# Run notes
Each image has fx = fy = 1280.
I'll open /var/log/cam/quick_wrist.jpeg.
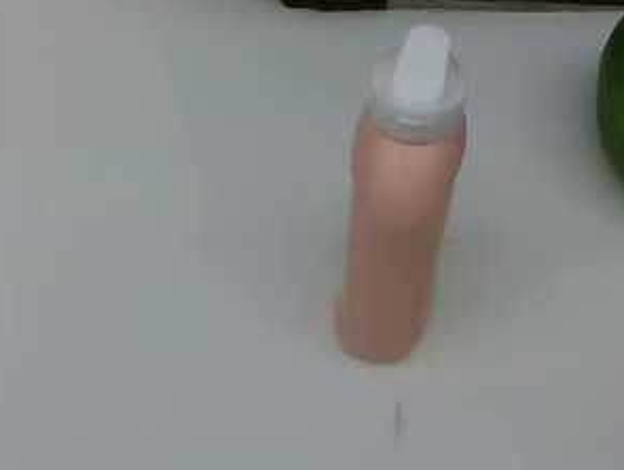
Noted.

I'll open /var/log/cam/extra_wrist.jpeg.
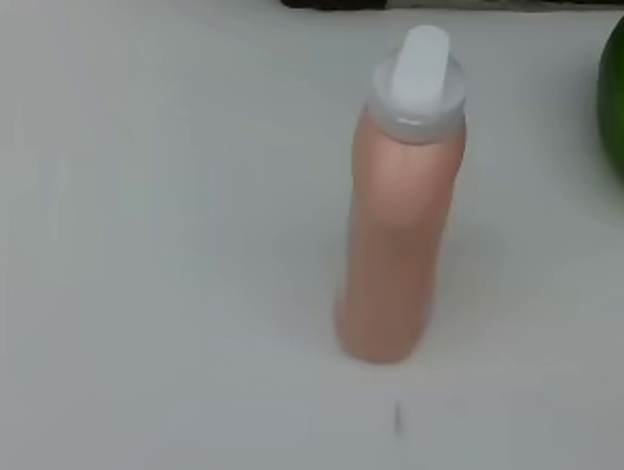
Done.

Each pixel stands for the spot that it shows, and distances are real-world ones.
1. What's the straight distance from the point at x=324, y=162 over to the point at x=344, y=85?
The segment joining the point at x=324, y=162 and the point at x=344, y=85 has a length of 4.0 cm.
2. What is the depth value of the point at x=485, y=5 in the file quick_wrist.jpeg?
The camera's distance to the point at x=485, y=5 in the file quick_wrist.jpeg comes out to 54.2 cm.
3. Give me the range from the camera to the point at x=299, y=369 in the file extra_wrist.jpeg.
The point at x=299, y=369 in the file extra_wrist.jpeg has a depth from the camera of 43.0 cm.
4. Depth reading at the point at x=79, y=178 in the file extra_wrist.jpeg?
The camera's distance to the point at x=79, y=178 in the file extra_wrist.jpeg comes out to 47.3 cm.
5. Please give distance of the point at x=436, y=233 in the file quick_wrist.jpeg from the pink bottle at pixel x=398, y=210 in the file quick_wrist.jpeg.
Taking depth into account, the point at x=436, y=233 in the file quick_wrist.jpeg and the pink bottle at pixel x=398, y=210 in the file quick_wrist.jpeg are 2.3 cm apart.
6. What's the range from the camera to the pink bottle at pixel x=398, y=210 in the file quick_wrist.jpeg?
Measured from the camera, the pink bottle at pixel x=398, y=210 in the file quick_wrist.jpeg is 36.8 cm away.
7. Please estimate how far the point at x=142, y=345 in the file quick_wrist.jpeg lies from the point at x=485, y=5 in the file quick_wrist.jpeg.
The distance of the point at x=142, y=345 in the file quick_wrist.jpeg from the point at x=485, y=5 in the file quick_wrist.jpeg is about 21.7 cm.
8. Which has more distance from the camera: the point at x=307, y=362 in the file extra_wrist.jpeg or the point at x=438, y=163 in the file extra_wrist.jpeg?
In terms of distance to the camera, between the point at x=438, y=163 in the file extra_wrist.jpeg and the point at x=307, y=362 in the file extra_wrist.jpeg the larger belongs to the point at x=307, y=362 in the file extra_wrist.jpeg.
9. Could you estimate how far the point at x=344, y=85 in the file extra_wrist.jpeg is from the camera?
The point at x=344, y=85 in the file extra_wrist.jpeg sits 51.0 cm from the camera.
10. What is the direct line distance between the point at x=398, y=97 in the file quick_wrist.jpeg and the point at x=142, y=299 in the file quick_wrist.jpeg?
The point at x=398, y=97 in the file quick_wrist.jpeg and the point at x=142, y=299 in the file quick_wrist.jpeg are 13.9 cm apart.
